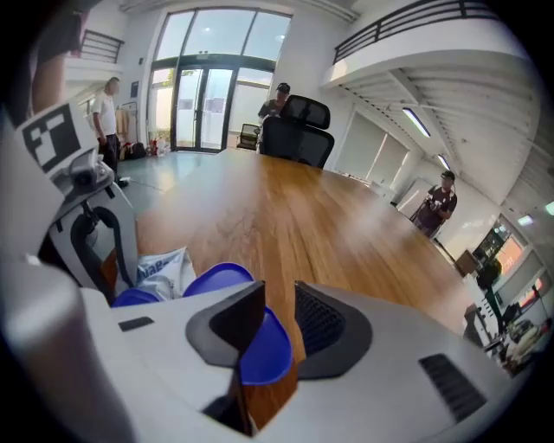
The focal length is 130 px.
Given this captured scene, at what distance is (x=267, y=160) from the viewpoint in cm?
66.9

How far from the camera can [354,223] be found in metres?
0.330

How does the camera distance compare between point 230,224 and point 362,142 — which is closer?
point 230,224

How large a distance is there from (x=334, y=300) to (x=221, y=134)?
4337mm

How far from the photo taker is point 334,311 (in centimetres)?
6.1

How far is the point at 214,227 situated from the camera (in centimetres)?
20.8

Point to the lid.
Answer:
(258, 350)

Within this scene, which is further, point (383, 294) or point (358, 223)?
point (358, 223)

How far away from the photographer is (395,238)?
0.325m

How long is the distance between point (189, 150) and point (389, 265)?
15.494 ft

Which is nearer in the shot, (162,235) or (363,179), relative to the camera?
(162,235)

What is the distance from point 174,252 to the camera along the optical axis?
136 mm

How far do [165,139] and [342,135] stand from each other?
17.126 feet

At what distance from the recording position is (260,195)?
1.077ft

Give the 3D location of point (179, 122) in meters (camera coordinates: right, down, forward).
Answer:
(-2.826, -2.762, 2.722)

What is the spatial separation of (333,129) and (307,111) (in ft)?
10.875

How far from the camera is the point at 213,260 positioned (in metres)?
0.159

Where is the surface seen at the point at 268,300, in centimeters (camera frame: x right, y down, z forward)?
(-1.0, 9.5, 13.6)
